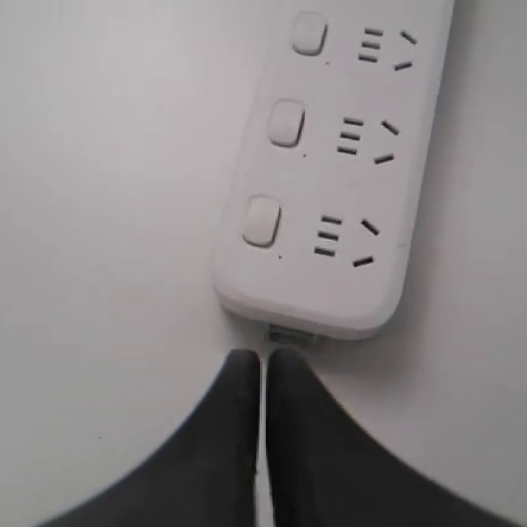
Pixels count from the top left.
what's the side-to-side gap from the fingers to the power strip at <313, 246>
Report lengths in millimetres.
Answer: right 18 mm
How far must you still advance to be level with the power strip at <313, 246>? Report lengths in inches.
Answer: 4 in
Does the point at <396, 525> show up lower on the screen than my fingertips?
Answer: yes
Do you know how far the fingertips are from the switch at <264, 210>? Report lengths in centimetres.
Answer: 10 cm
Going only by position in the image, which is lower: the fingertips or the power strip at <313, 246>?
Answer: the fingertips
